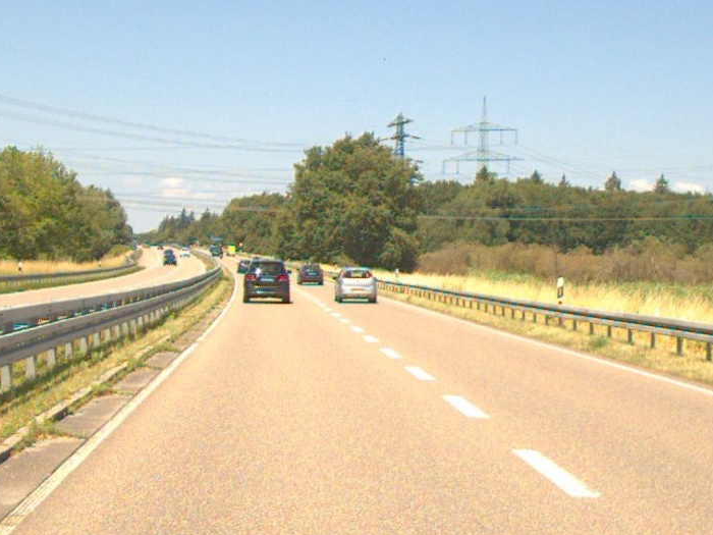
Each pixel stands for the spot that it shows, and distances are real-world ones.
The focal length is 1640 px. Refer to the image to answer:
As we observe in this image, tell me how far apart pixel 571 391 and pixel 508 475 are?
8.35 meters

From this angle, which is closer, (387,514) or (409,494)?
(387,514)

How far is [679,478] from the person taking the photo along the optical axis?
1204cm

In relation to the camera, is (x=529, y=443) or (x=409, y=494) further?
(x=529, y=443)

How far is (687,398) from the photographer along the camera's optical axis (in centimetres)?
1933

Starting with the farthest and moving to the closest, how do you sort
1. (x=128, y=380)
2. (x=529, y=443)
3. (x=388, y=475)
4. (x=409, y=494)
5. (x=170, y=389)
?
1. (x=128, y=380)
2. (x=170, y=389)
3. (x=529, y=443)
4. (x=388, y=475)
5. (x=409, y=494)

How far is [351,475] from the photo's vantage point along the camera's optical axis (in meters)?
11.9

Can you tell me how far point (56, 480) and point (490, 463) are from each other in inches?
135

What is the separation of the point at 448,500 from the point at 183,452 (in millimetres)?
3255

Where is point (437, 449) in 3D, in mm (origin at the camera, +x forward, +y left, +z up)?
(13606, -666, -1435)

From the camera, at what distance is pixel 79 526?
9505 millimetres

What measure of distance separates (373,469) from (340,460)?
0.62m

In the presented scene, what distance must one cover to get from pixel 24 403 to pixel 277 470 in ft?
15.9

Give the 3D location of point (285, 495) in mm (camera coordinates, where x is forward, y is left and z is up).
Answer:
(10769, 461, -1424)

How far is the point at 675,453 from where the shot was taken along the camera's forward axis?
44.7 ft

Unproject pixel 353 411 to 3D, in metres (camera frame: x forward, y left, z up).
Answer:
(17.15, 0.02, -1.43)

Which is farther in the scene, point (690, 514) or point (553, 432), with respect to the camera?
point (553, 432)

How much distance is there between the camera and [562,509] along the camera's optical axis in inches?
409

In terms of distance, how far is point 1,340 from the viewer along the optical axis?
16.3 m

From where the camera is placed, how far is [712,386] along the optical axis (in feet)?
69.3

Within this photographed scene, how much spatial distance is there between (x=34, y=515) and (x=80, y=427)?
16.2 feet

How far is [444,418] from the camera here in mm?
16581

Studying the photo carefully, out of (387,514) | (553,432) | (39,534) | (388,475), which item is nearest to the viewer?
(39,534)
